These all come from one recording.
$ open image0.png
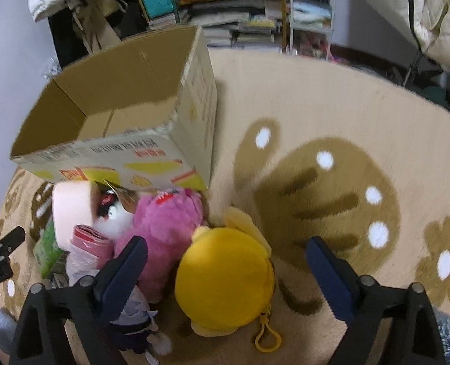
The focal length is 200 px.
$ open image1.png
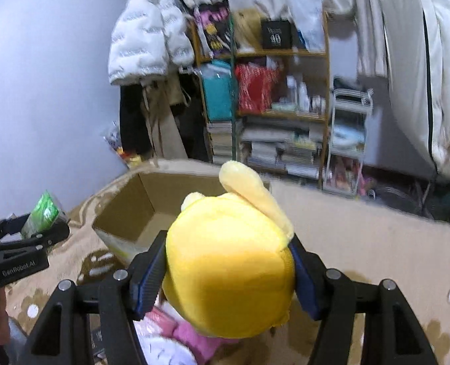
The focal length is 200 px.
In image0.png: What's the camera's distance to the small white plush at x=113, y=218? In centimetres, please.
About 17.9 centimetres.
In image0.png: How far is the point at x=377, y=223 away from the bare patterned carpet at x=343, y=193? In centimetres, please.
It comes to 5.1 centimetres.
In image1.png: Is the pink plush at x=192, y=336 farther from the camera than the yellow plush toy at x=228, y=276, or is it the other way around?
It's the pink plush.
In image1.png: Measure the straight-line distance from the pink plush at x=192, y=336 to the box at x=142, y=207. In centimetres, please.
Around 26.1 centimetres, point to point.
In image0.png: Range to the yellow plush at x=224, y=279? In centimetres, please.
It's roughly 13.9 centimetres from the lens.
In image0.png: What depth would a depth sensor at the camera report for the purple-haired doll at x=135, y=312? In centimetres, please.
It's roughly 12.6 centimetres from the lens.
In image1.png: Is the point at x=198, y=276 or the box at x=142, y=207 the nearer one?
The point at x=198, y=276, I think.
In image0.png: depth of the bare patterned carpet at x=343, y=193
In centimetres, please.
18.8 centimetres or so.
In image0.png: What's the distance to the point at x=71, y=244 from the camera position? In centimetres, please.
That's 15.9 centimetres.
